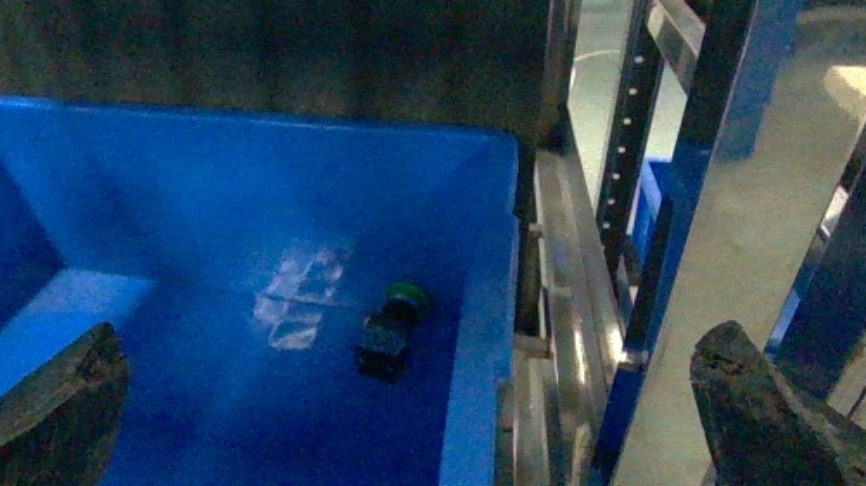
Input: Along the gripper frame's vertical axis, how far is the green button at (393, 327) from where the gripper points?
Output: down 28.1 cm
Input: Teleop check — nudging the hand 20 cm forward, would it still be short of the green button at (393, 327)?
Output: yes
